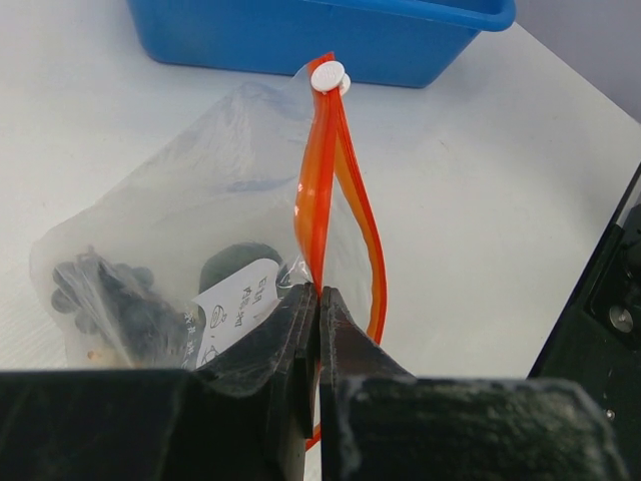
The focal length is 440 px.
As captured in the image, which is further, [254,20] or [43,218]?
[254,20]

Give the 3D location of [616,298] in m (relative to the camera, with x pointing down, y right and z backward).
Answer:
(0.063, 0.322, -0.458)

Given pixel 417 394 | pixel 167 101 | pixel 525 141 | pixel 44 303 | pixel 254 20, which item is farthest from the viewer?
pixel 525 141

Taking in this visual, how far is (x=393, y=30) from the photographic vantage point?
41.9 cm

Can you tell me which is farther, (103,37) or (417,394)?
(103,37)

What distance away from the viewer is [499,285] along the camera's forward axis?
1.433 ft

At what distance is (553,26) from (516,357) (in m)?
0.508

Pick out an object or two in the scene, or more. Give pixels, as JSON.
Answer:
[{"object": "zipper", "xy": [318, 171]}]

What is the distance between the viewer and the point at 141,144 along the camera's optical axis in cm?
40.2

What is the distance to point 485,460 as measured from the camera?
0.096ft

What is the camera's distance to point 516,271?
0.450 meters

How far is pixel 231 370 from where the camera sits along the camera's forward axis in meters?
0.078

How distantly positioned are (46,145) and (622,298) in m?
0.589

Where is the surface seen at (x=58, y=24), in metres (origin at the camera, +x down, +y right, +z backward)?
(-0.213, -0.258, -0.435)

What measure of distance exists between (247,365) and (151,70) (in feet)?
1.428

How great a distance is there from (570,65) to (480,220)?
0.368 metres

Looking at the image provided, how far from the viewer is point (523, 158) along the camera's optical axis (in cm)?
52.3

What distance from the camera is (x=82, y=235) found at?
35.3cm
